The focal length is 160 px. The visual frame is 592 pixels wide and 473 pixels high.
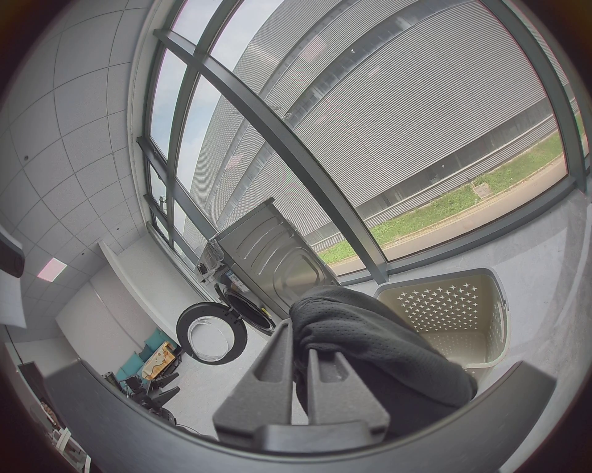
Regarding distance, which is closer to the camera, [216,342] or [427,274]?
[427,274]

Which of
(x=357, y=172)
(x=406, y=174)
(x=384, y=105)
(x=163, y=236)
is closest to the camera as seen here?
(x=384, y=105)

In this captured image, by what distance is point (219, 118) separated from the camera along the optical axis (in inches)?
36.86

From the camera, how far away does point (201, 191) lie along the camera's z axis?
1582mm

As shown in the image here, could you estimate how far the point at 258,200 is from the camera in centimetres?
120.8

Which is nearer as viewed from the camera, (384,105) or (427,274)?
(384,105)

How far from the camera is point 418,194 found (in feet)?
2.216

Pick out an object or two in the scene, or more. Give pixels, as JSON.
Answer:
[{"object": "cloth", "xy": [370, 351]}]

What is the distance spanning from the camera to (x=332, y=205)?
0.787m

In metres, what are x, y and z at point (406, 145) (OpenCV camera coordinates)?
(0.500, -0.414, 0.577)

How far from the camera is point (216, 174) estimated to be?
1298 millimetres

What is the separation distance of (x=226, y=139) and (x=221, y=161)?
214mm

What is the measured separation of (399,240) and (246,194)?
3.779ft

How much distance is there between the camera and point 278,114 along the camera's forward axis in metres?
0.772

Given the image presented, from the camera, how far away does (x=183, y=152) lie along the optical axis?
54.29 inches

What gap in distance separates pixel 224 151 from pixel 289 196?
25.71 inches

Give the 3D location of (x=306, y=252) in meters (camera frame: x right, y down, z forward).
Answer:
(0.050, 0.083, 0.806)

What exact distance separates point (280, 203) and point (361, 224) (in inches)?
22.14
